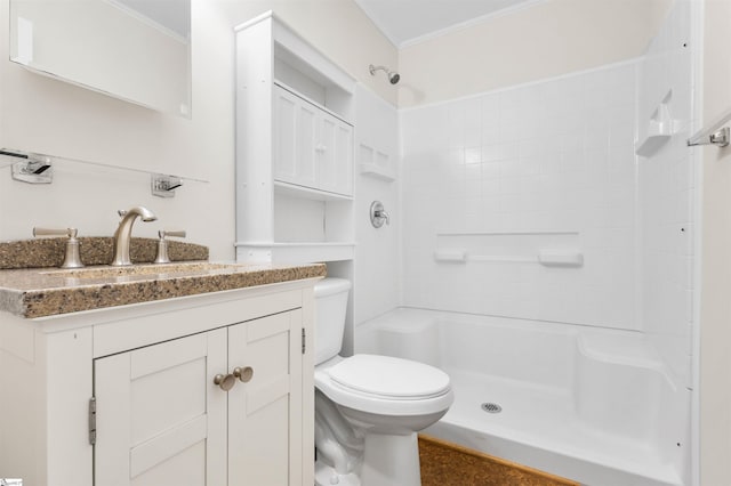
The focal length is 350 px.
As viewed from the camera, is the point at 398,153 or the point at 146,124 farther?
the point at 398,153

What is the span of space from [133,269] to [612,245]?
92.1 inches

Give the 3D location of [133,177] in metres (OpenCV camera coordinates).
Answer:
(-0.74, -0.21, 1.13)

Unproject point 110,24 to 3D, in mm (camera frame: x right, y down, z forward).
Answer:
(-752, -644, 1044)

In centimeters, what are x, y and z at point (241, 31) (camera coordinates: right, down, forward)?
(-51, -88, 146)

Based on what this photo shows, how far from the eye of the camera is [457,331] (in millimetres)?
2387

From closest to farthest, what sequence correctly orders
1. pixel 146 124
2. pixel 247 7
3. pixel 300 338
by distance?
pixel 300 338 < pixel 146 124 < pixel 247 7

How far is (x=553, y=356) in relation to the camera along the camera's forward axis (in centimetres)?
208

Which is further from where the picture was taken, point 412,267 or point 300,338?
point 412,267

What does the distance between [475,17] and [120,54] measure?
225 centimetres

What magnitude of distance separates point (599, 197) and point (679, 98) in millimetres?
782

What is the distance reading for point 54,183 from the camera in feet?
3.14

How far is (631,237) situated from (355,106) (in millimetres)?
1753

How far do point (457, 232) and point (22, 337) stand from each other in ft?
7.58

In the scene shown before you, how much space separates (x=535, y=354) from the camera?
2127mm

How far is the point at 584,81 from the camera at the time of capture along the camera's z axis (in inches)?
85.0

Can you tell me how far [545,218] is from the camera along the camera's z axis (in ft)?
7.34

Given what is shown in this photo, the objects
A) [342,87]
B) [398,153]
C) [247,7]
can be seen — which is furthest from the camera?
[398,153]

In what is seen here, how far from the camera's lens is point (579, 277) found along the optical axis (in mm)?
2137

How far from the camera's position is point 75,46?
37.9 inches

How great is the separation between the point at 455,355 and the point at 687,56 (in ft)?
6.19

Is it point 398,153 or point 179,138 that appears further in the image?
point 398,153

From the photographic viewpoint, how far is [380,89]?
2.54 meters
